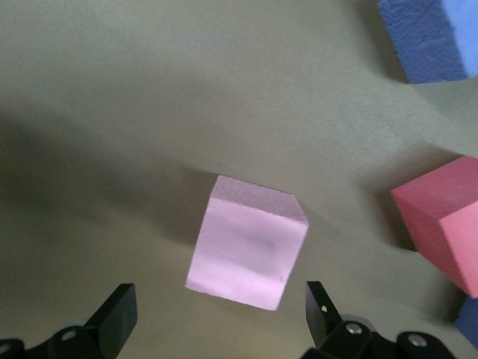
[INFO] gripper tip distance to the red block @ (441, 224) (centimeters): 13.2
[INFO] Wrist-cam up/down from the gripper's centerline toward the pink block @ (248, 252): up
[INFO] the pink block @ (248, 252) offset from the fingertips along pointing direction (centimeters): 0.8
[INFO] the pink block @ (248, 252) left-right relation to gripper: right
